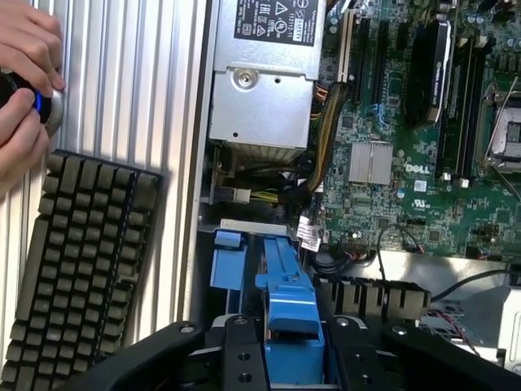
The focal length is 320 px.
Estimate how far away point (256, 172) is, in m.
0.28
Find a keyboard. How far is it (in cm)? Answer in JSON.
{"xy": [89, 246], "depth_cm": 34.4}
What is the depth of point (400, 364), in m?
0.10
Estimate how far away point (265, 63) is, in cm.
20.1
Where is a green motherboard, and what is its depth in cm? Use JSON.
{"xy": [473, 220], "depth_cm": 35.4}
